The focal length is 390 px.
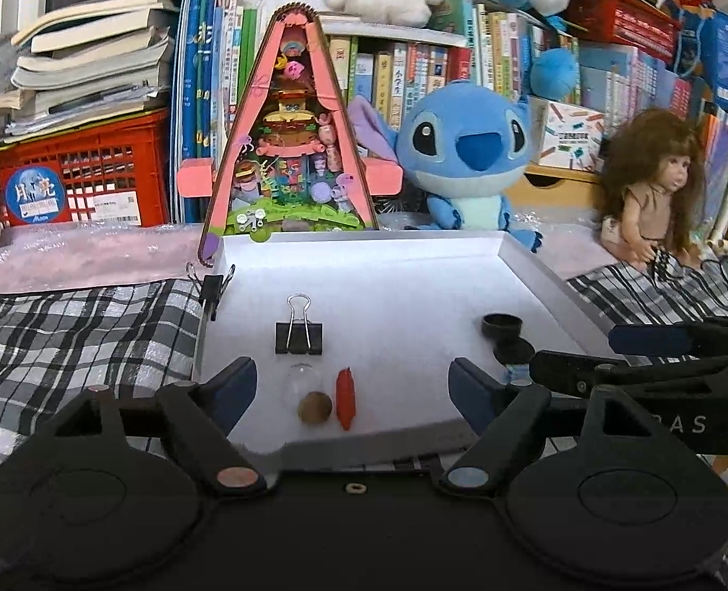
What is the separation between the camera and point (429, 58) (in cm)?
42.7

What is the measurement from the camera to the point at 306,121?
1.082 feet

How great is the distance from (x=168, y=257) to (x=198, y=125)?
15.6cm

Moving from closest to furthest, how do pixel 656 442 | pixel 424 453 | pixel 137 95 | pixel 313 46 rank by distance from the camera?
pixel 656 442
pixel 424 453
pixel 313 46
pixel 137 95

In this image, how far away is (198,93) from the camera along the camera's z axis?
36.5cm

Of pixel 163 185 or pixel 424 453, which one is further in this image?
pixel 163 185

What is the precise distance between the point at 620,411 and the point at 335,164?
1.078ft

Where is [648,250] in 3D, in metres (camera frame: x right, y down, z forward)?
(0.379, -0.052, 0.421)

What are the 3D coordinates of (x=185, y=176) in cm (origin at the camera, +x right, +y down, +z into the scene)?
(-18.0, -11.8, 35.3)

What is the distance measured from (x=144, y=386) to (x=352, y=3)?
1.565 feet

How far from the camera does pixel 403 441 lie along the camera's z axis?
197 millimetres

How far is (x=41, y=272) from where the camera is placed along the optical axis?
30.8 cm

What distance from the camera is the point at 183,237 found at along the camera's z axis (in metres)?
0.40

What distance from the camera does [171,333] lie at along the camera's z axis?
26.2cm

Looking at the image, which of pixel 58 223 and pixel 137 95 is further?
pixel 58 223

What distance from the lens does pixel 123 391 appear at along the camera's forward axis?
0.21 meters

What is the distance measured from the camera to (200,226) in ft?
1.39

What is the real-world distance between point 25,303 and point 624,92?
0.82 meters

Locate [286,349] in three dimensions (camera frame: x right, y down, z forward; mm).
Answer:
(-53, 38, 267)

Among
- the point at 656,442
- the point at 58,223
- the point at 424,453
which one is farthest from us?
the point at 58,223

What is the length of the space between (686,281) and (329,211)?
49.1 cm

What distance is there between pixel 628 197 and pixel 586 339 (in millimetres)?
310

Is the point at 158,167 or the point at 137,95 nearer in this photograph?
the point at 137,95
